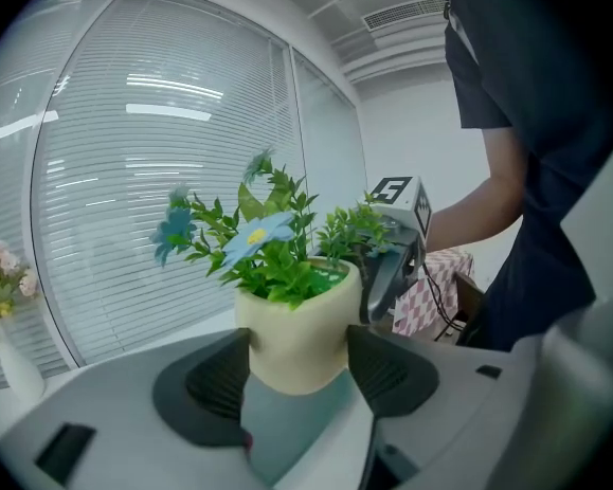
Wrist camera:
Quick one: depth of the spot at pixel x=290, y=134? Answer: ~69.0 centimeters
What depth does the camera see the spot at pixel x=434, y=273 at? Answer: ~72.0 centimeters
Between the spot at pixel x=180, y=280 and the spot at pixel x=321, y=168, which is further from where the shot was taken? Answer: The spot at pixel x=321, y=168
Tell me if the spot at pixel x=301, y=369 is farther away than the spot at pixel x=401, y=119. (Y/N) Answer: N
